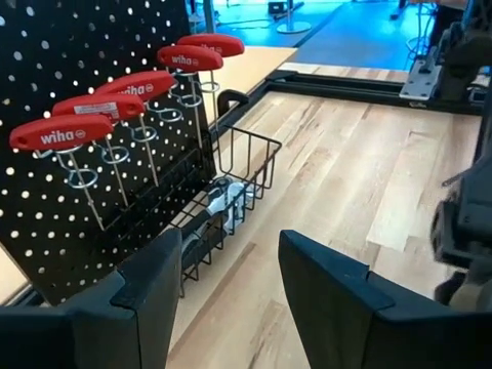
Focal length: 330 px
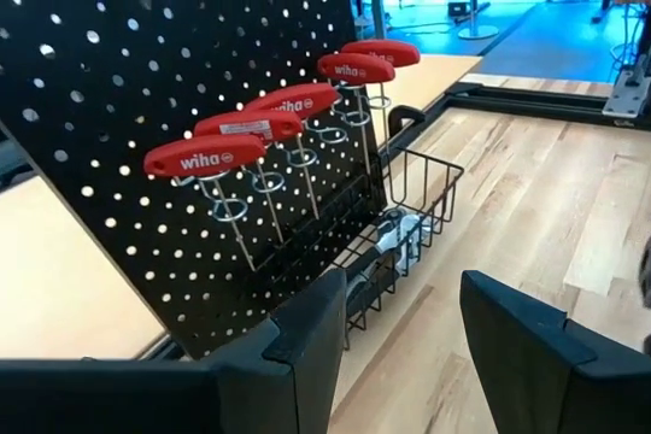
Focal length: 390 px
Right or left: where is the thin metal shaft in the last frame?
Left.
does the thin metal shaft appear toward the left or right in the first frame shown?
Left.
